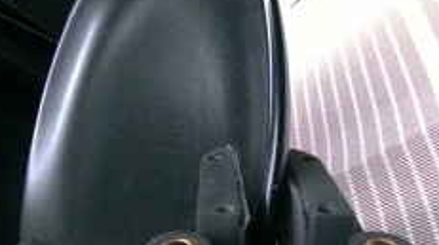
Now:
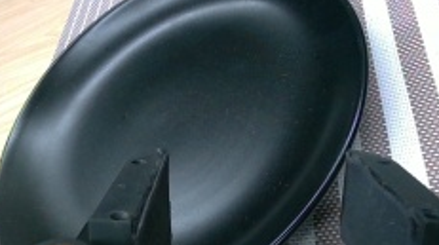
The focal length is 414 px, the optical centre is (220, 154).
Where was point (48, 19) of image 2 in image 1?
hidden
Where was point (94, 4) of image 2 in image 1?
hidden
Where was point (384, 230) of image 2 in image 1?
on the gripper
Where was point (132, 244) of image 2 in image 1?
on the gripper
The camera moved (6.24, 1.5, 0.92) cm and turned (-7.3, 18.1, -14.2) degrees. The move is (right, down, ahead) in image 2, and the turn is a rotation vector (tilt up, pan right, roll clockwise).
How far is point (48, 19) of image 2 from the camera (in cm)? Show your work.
Same point in image 1: hidden, so can't triangulate
Depth by eye ≈ 38.7 cm
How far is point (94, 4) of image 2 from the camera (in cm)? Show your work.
Same point in image 1: hidden, so can't triangulate
Depth by eye ≈ 36.2 cm
